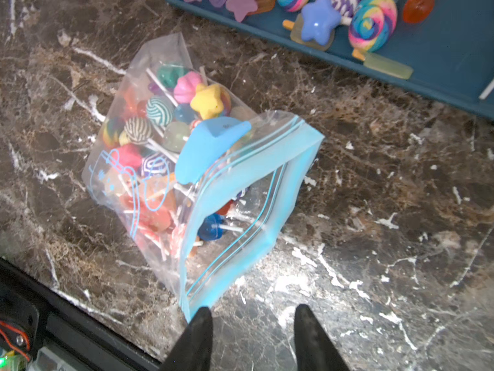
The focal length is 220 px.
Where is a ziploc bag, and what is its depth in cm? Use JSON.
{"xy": [196, 168], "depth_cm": 11.5}
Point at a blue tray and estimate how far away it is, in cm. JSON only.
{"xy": [455, 49], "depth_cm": 12.5}
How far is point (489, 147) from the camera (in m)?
0.129
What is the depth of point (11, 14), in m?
0.215
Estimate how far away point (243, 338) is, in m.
0.179
